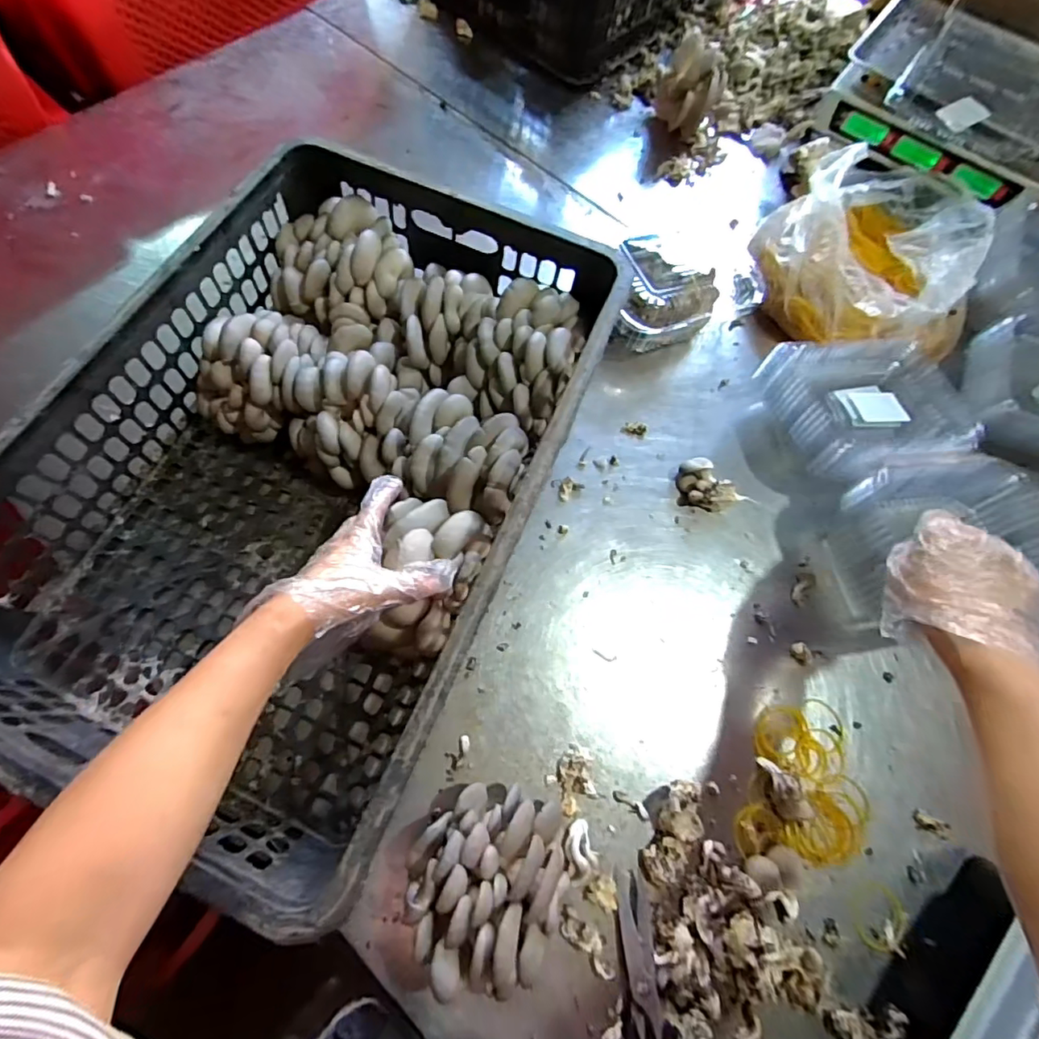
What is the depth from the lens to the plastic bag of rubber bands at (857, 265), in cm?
71.6
